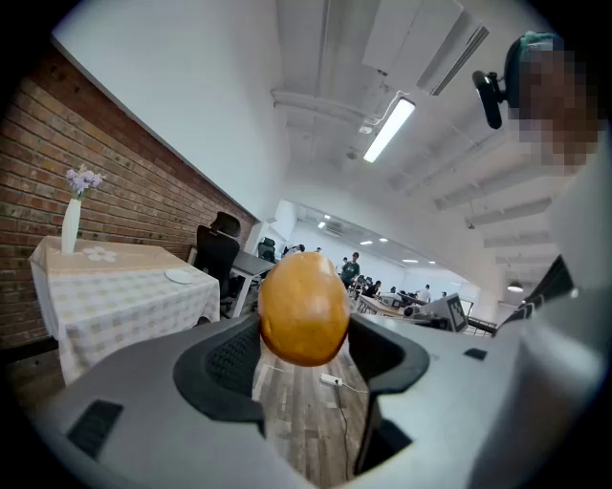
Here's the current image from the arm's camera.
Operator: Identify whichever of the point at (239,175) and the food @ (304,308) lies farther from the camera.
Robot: Looks like the point at (239,175).
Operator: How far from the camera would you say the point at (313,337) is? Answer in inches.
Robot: Close to 2.9 inches.
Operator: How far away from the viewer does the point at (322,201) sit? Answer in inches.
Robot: 125.8 inches from the camera.
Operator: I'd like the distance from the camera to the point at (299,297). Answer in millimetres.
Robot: Roughly 76 millimetres from the viewpoint.
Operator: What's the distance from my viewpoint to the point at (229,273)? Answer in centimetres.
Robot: 132.8 centimetres, roughly.
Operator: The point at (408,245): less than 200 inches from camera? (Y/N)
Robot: Y
